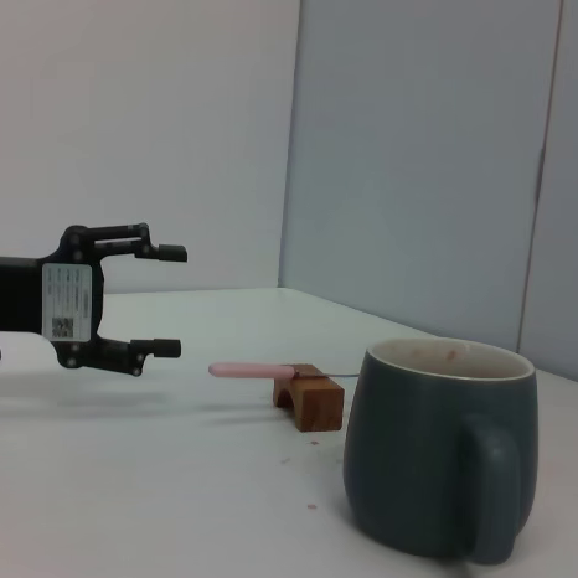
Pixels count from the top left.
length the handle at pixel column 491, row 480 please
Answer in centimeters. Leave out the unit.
5.6
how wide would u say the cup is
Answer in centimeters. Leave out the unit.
8.5
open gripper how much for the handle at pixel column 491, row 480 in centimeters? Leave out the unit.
2.1
